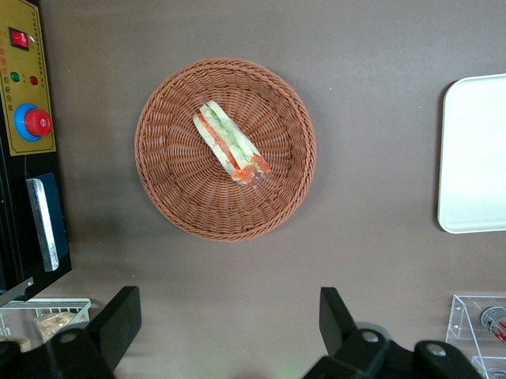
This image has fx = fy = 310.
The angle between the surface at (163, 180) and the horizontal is 57°.
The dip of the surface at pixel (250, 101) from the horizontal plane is 7°.
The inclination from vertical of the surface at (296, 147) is 29°.
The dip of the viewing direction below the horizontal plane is 76°.
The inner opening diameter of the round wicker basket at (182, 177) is 27.3 centimeters.
